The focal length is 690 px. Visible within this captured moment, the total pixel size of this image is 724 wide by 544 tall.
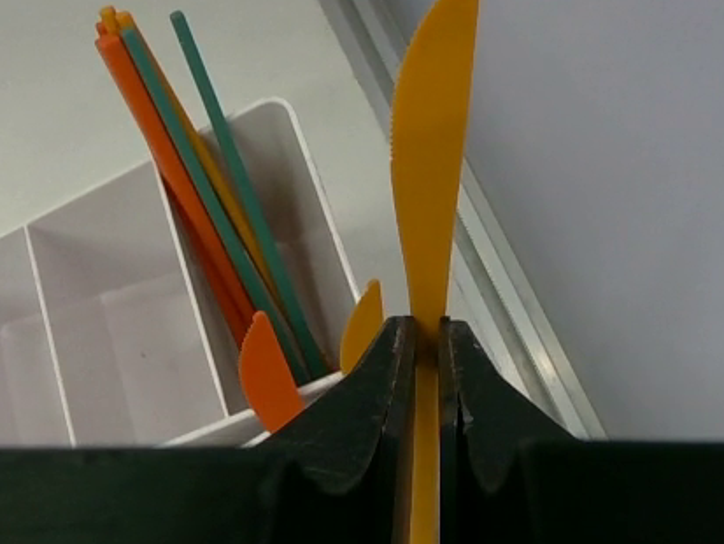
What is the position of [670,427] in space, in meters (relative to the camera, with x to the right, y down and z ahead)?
(0.143, 0.072, 0.312)

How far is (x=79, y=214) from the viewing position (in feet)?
0.852

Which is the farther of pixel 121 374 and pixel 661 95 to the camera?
pixel 121 374

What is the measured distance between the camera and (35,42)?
37.8 centimetres

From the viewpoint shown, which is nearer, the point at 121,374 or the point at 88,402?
the point at 88,402

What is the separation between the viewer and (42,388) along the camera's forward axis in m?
0.322

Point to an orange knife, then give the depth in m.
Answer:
(435, 171), 0.125 m

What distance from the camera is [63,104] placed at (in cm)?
36.8

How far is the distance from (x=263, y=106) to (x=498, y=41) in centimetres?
15.4

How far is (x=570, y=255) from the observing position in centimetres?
34.2

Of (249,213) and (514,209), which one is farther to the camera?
(514,209)

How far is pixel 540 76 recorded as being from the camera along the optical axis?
0.308 meters

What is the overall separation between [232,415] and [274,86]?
8.56 inches

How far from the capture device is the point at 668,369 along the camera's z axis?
29.7 cm

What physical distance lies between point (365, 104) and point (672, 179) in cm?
18.5

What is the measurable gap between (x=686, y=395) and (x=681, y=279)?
0.059 m

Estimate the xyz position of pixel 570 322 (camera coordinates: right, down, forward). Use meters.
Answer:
(0.112, 0.027, 0.364)

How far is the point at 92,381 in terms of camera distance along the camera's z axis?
276mm
